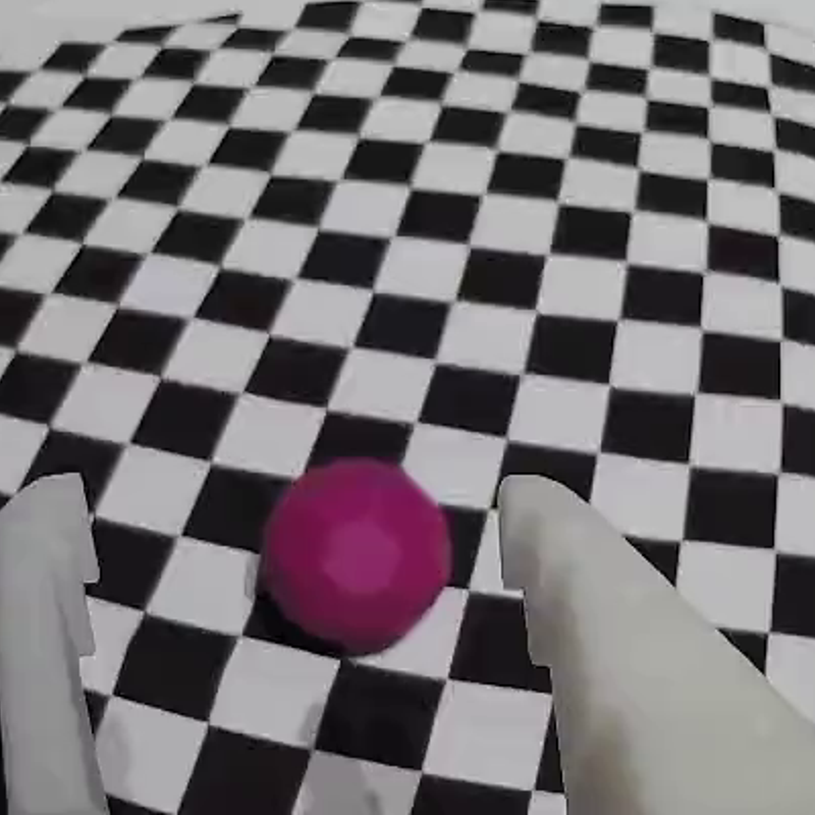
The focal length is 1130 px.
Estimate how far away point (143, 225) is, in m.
0.294
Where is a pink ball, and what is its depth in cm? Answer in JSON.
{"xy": [357, 555], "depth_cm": 18.4}
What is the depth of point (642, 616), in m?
0.090
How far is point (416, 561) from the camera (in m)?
0.186
